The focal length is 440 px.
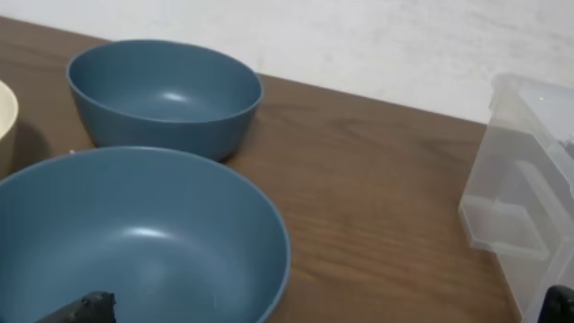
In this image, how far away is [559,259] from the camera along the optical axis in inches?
9.68

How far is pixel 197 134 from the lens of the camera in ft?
1.181

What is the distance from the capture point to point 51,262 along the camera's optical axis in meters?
0.287

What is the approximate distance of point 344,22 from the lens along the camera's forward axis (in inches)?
22.07

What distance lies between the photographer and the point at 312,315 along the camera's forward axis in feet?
0.956

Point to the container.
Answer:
(535, 199)

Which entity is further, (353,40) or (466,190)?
(353,40)

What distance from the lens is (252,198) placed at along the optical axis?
0.296m

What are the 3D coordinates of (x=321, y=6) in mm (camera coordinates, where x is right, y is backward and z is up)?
(44, -554, 196)

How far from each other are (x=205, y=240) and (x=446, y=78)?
16.30 inches

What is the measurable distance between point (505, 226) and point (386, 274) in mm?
105

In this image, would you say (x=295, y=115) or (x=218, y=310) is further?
(x=295, y=115)

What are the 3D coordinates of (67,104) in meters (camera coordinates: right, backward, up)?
(-0.218, -0.457, 0.057)

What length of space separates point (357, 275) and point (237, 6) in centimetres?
38.9

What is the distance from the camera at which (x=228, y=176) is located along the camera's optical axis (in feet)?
1.015

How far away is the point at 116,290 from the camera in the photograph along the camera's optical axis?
0.282 meters

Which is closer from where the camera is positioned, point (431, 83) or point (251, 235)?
point (251, 235)

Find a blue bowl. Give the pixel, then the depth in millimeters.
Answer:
(113, 267), 296 millimeters

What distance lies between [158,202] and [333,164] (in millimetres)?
190
